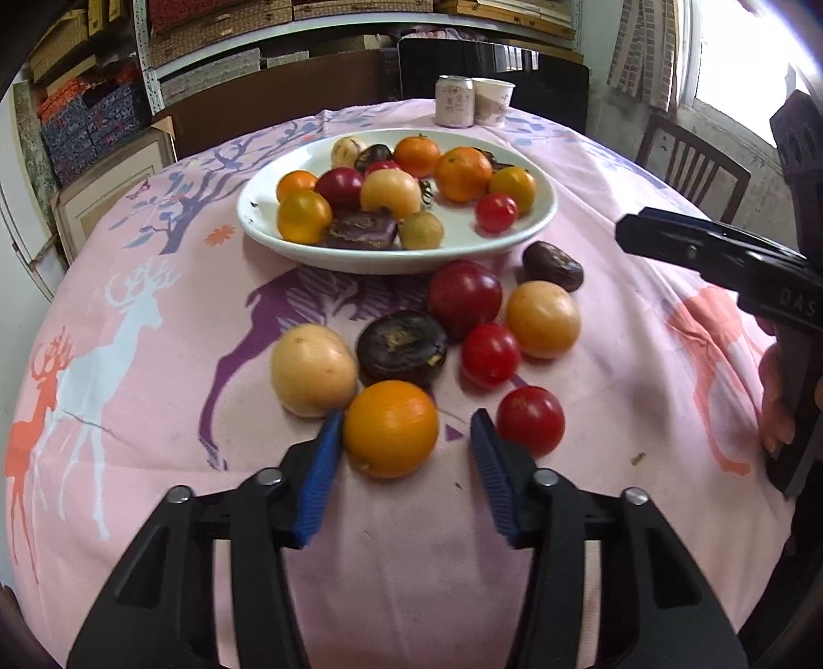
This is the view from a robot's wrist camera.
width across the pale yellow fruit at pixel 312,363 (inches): 1.4
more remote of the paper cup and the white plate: paper cup
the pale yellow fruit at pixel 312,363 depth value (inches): 4.8
